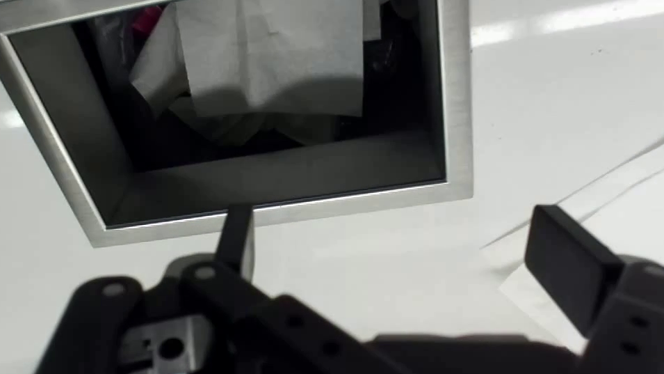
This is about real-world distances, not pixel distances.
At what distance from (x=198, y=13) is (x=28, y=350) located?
1.174 feet

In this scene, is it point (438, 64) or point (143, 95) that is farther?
point (143, 95)

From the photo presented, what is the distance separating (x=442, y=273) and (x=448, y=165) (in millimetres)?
107

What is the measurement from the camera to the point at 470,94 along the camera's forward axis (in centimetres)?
31.9

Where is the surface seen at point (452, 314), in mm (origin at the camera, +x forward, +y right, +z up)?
(444, 101, -107)

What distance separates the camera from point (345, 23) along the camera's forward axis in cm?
40.4

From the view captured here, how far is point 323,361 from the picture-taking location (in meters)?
0.083

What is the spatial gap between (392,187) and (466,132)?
6.2cm

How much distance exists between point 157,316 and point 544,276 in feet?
0.366

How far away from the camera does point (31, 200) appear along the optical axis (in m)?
0.369

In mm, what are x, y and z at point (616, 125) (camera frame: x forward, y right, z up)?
(338, 180, 39)

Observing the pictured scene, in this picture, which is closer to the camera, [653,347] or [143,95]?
[653,347]

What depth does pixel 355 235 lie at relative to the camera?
390mm

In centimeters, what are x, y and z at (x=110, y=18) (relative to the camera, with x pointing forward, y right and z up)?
(45.3, -20.5, 15.6)

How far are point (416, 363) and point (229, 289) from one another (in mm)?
41

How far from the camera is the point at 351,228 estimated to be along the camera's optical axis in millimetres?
386

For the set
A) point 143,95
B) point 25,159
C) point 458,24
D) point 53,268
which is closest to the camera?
point 458,24

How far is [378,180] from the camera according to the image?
36.8 cm

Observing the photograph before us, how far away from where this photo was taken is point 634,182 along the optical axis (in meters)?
0.365

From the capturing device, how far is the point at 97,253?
401 mm

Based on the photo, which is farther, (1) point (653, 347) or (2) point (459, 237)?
(2) point (459, 237)

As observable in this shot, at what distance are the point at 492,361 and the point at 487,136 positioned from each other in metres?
0.265

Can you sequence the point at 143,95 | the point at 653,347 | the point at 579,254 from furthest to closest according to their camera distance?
the point at 143,95, the point at 579,254, the point at 653,347
